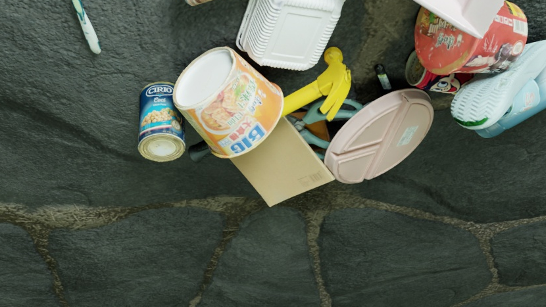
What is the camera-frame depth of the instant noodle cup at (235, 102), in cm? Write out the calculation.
Edge pixels: (196, 58), (263, 141)
Actual size across the line of sight ~ 16.5 cm
Size in pixels = sqrt((263 - 196)**2 + (141 - 58)**2) = 107 px
Focal length ~ 600 px
Distance = focal length * actual size / size in pixels = 600 * 16.5 / 107 = 92.5 cm
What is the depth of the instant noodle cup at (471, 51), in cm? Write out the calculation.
Edge pixels: (414, 41), (528, 33)
Actual size across the line of sight ~ 16.7 cm
Size in pixels = sqrt((528 - 414)**2 + (41 - 33)**2) = 114 px
Distance = focal length * actual size / size in pixels = 600 * 16.7 / 114 = 87.9 cm
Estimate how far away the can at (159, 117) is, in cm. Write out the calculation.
Edge pixels: (162, 81), (161, 162)
Actual size across the line of sight ~ 13.0 cm
Size in pixels = sqrt((162 - 161)**2 + (162 - 81)**2) = 81 px
Distance = focal length * actual size / size in pixels = 600 * 13.0 / 81 = 96.3 cm
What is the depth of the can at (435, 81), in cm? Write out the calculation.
Edge pixels: (409, 54), (471, 79)
Actual size across the line of sight ~ 10.9 cm
Size in pixels = sqrt((471 - 409)**2 + (79 - 54)**2) = 67 px
Distance = focal length * actual size / size in pixels = 600 * 10.9 / 67 = 97.6 cm
